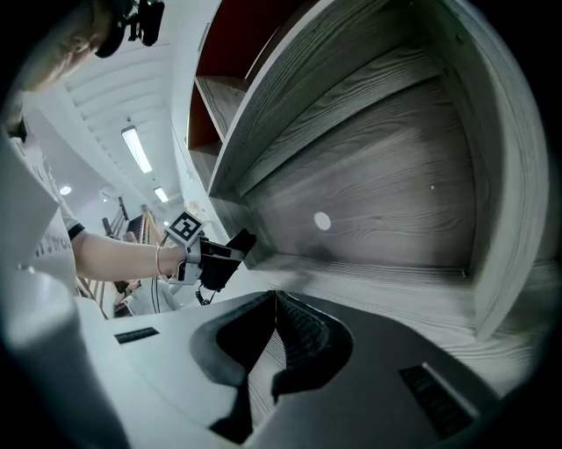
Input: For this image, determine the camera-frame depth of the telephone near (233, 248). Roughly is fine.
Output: 307 millimetres, roughly.
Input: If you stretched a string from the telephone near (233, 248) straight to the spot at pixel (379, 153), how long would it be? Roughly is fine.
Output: Around 345 millimetres, point to point.
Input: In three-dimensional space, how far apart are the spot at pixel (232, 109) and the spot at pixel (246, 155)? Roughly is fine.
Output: ~105 millimetres
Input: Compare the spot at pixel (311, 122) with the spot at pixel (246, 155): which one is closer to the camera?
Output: I'd say the spot at pixel (311, 122).
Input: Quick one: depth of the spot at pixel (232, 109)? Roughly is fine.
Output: Estimated at 206 millimetres.
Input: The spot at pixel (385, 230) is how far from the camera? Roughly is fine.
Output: Maybe 205 millimetres.
